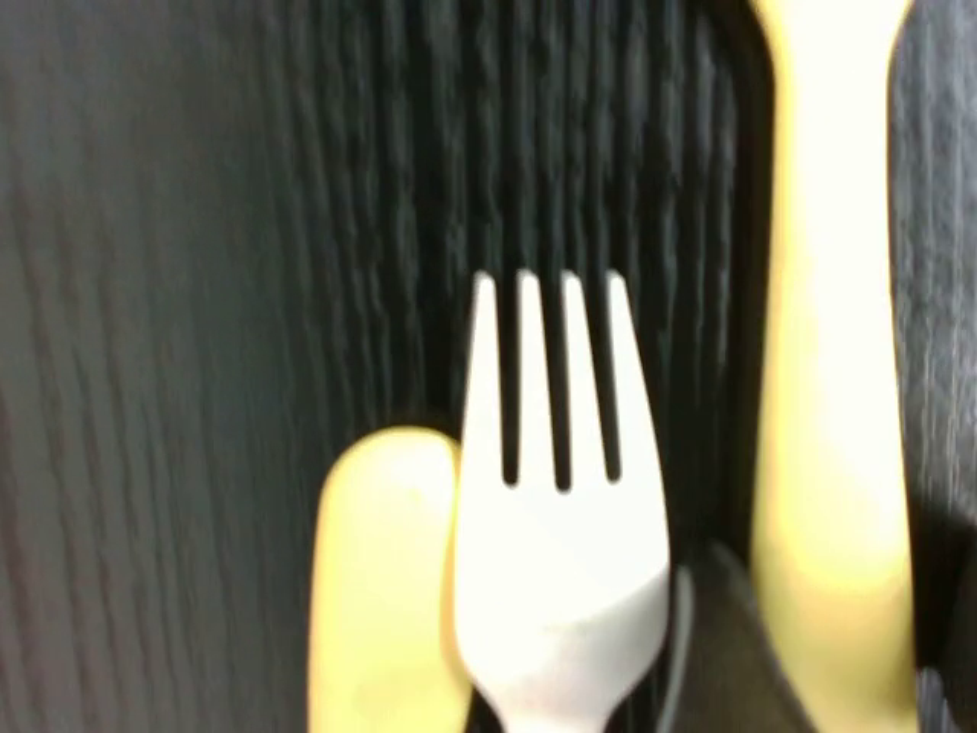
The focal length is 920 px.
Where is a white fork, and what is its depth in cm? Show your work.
Location: (561, 521)
Edge pixels: (460, 501), (664, 501)
Apparent size = 664 - 460 = 204 px
True size ≈ 2.5 cm
Distance = focal length · true size / apparent size = 920 · 2.5 / 204 = 11.3 cm
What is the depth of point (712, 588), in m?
0.096
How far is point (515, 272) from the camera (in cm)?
11.2
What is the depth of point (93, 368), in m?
0.118
